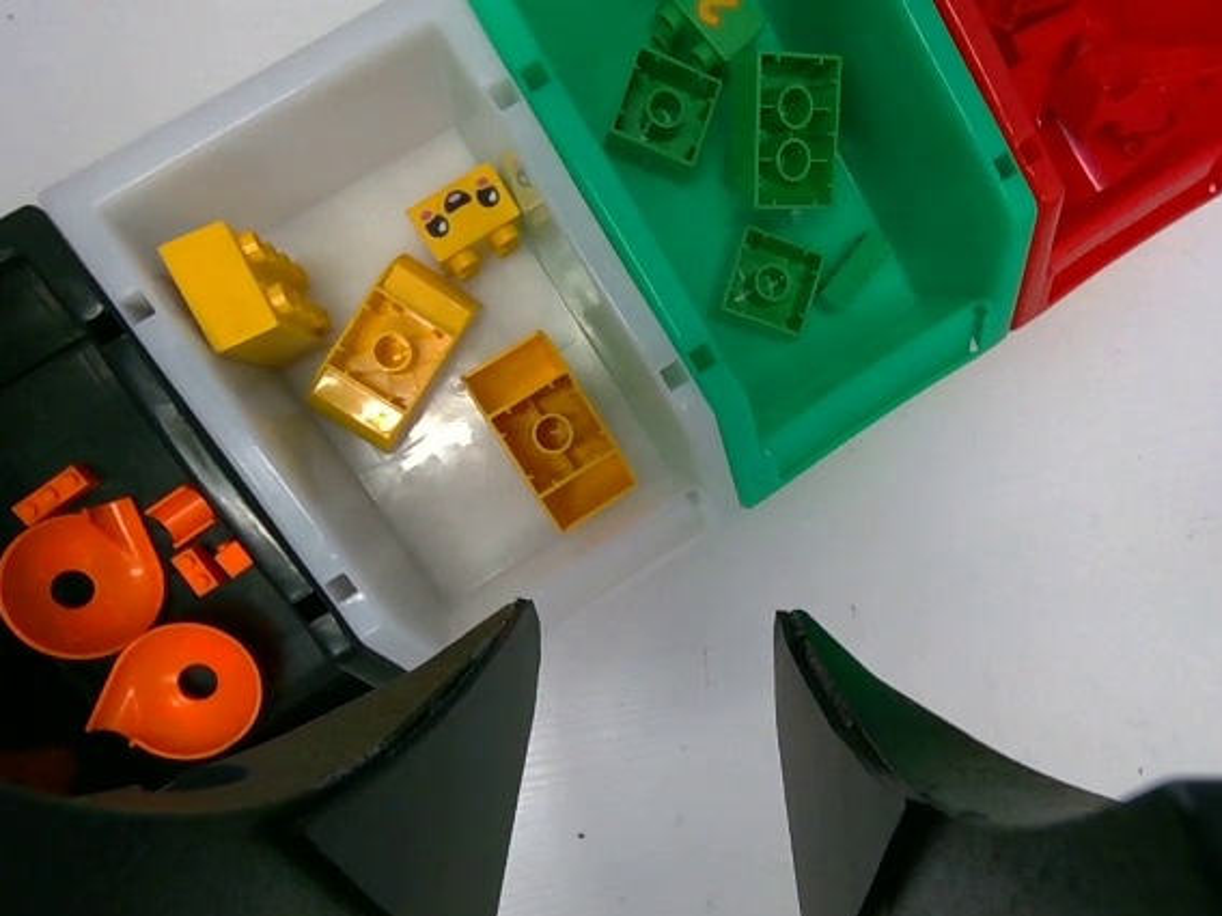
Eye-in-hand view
> Find the true width of the green brick at (787, 113). Give it in inches.
1.4
> Width of the green lego at (772, 285) please. Give it in inches.
1.2
> Estimate how far from the lens the green lego at (772, 285) is. Give it in inches.
12.2
> please estimate depth for the green brick at (787, 113)
Give it in inches.
11.0
> If I'm looking through this camera, how far away is the green rectangular plastic bin at (932, 177) in inches?
11.1
